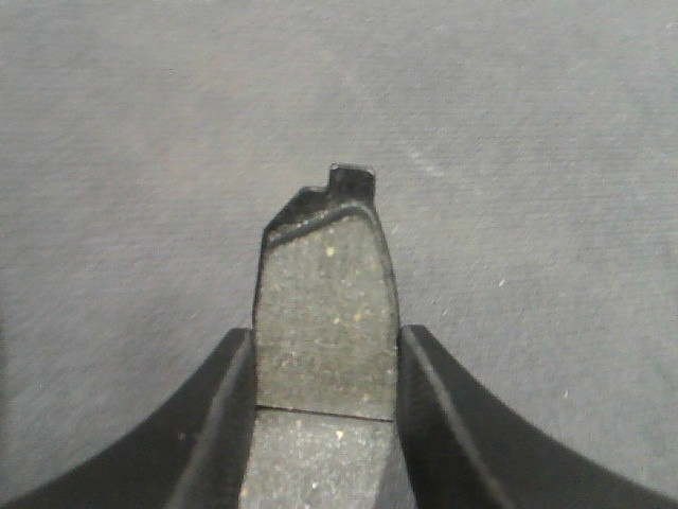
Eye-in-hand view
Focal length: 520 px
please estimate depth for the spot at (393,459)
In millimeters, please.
roughly 165 mm

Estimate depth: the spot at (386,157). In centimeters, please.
roughly 19.3 cm

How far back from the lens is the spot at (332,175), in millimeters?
roughly 122 mm

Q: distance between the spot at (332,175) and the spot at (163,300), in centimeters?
roughly 7.3 cm

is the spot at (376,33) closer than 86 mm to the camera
no

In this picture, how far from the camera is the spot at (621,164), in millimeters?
roughly 218 mm

